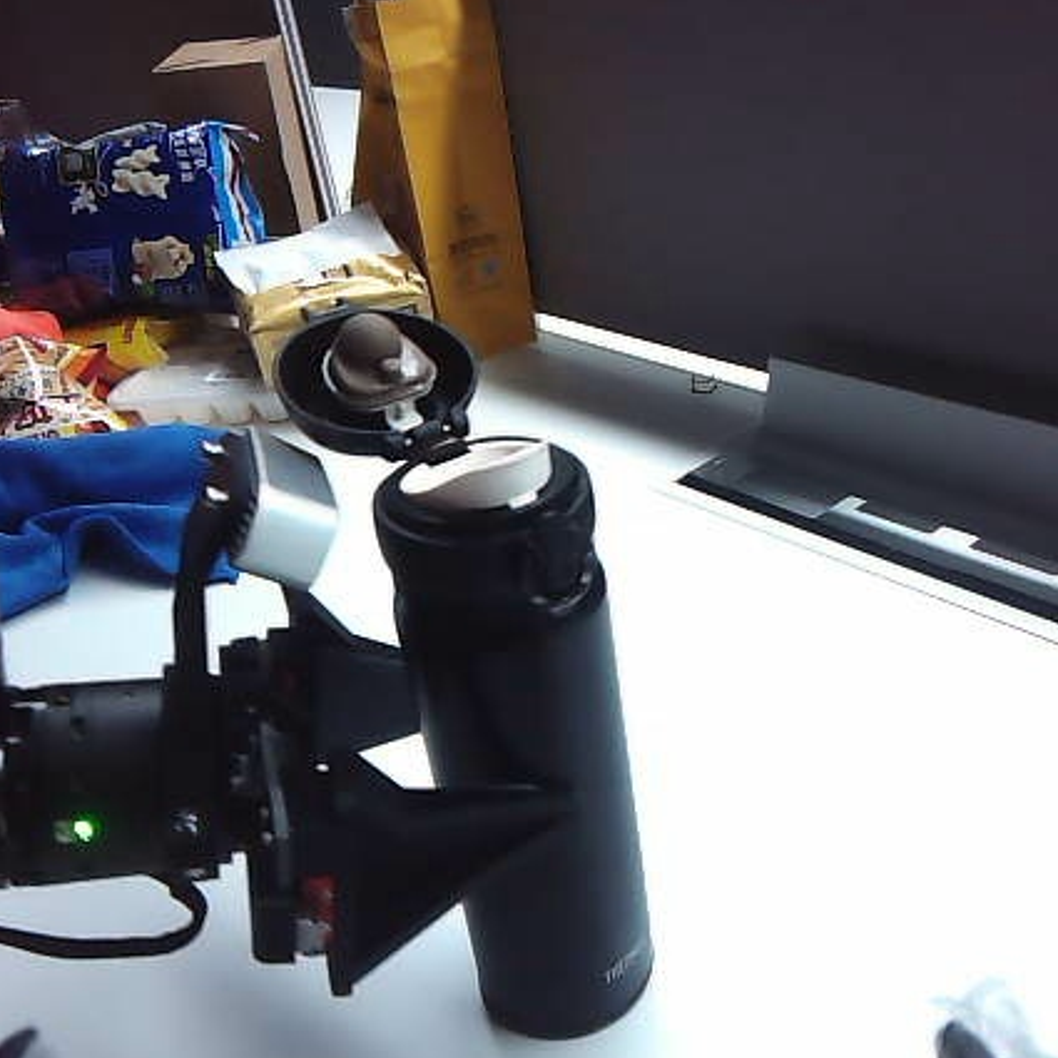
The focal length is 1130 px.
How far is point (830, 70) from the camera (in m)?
0.666
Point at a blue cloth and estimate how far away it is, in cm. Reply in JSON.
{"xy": [65, 491], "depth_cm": 74.7}
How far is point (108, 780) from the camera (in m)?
0.302
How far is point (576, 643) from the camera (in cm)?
31.7
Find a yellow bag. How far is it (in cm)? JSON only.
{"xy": [444, 158], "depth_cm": 87.4}
